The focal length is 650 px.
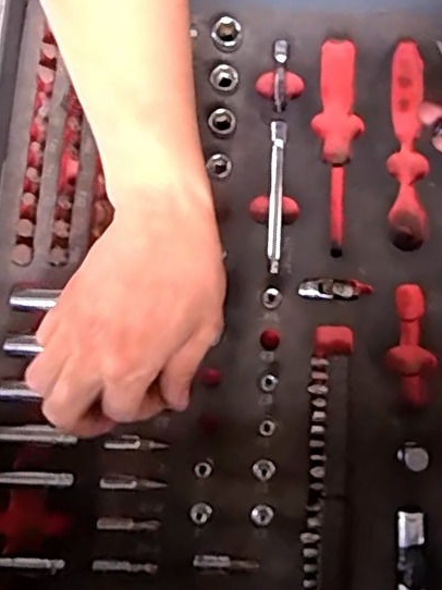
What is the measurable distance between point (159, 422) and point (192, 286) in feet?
0.35

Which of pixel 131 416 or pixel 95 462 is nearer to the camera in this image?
pixel 131 416

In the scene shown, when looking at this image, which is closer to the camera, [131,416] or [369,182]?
[131,416]

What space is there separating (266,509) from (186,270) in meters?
0.16

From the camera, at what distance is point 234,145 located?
1.366 ft

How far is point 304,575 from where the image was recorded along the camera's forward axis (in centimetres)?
39.8

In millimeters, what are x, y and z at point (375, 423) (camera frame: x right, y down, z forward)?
(95, 76, 403)

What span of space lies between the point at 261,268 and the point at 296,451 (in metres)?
0.11

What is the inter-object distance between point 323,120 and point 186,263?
0.540 feet

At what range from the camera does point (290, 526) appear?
400mm

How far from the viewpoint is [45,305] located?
1.381 feet

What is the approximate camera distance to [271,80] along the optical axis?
42.5 centimetres

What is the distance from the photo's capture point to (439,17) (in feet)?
1.36

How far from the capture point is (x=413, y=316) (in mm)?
411

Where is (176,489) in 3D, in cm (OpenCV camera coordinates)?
(-2.4, 11.1, 40.7)

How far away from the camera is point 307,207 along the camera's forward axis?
0.41 metres

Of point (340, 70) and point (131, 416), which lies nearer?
point (131, 416)

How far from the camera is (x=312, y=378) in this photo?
16.03 inches

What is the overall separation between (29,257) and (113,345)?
117 millimetres

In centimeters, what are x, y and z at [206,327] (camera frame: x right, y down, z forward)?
(-0.7, 1.5, 36.2)

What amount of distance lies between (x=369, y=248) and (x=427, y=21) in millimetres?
167
